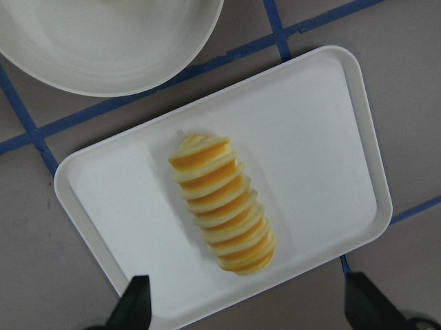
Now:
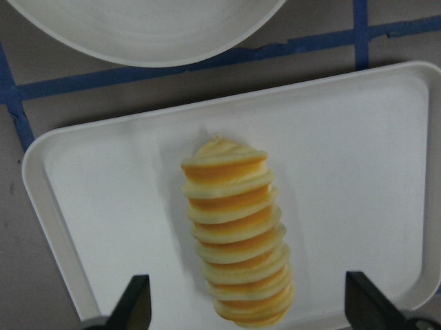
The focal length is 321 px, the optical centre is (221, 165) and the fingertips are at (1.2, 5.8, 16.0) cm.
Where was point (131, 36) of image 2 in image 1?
[112, 75]
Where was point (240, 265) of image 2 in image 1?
[227, 224]
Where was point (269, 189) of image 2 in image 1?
[235, 164]
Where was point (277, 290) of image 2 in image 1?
[260, 238]
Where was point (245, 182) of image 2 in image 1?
[216, 161]
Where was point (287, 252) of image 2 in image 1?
[262, 209]
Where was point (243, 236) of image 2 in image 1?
[224, 201]
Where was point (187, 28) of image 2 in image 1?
[151, 60]
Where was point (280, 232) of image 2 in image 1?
[252, 194]
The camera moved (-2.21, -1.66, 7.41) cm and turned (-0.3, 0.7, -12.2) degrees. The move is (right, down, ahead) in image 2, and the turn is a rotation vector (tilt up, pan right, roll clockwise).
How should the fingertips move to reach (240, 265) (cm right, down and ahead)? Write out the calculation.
Match in image 1: (227, 224)
Lens distortion: small
Without the rotation = (227, 224) rotated by (0.3, -0.7, 12.2) degrees = (211, 222)
Parallax in y = 222 − 265 = -43 px
Pixels from centre = 222 − 165 = 57 px
Depth = (focal length × move down − pixels from centre × move ahead) / parallax = (321 × (-1.66) − 57 × 7.41) / (-43) = (-532.86 − 422.37) / (-43) = -955.23 / (-43) = 22.2 cm
Right of the camera = (x − centre x) × depth / focal length = (240 − 221) × 22.2 / 321 = 1.3 cm
Down from the camera = (y − centre y) × depth / focal length = (265 − 165) × 22.2 / 321 = 6.9 cm
From the fingertips = (right, down, depth) − fingertips = (1.3, 6.9, 22.2) − (1.2, 5.8, 16.0) = (0.1, 1.1, 6.2) cm
Between the fingers? no
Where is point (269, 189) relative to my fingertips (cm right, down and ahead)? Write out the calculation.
Match in image 1: (235, 164)
Lens distortion: small
Without the rotation = (235, 164) rotated by (0.3, -0.7, 12.2) degrees = (231, 165)
Parallax in x = 231 − 269 = -38 px
Pixels from centre = 231 − 221 = 10 px
Depth = (focal length × move right − pixels from centre × move ahead) / parallax = (321 × (-2.21) − 10 × 7.41) / (-38) = (-709.41 − 74.1) / (-38) = -783.51 / (-38) = 20.6 cm
Right of the camera = (x − centre x) × depth / focal length = (269 − 221) × 20.6 / 321 = 3.1 cm
Down from the camera = (y − centre y) × depth / focal length = (189 − 165) × 20.6 / 321 = 1.5 cm
From the fingertips = (right, down, depth) − fingertips = (3.1, 1.5, 20.6) − (1.2, 5.8, 16.0) = (1.9, -4.3, 4.6) cm
Between the fingers? no
